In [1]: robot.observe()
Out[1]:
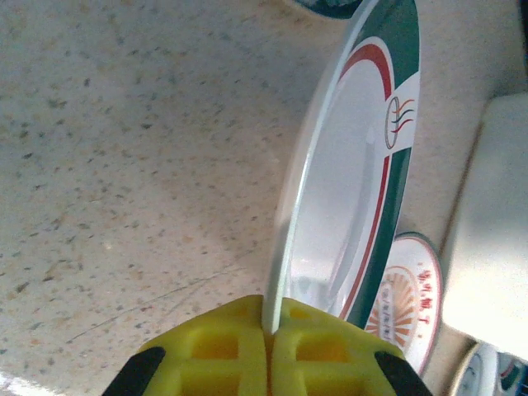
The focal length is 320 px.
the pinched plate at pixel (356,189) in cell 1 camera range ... 0.179 m
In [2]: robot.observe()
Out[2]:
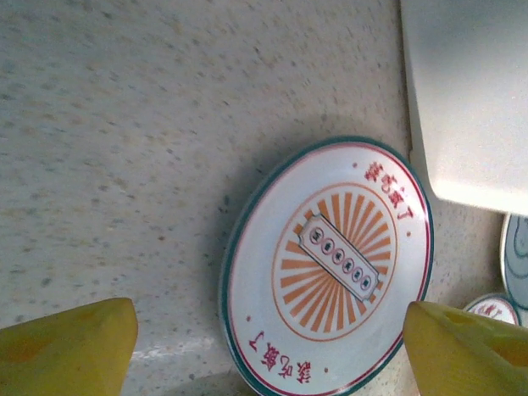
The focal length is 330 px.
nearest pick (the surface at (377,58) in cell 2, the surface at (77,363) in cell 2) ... the surface at (77,363) in cell 2
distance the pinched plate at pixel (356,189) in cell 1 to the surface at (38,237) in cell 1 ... 0.152 m
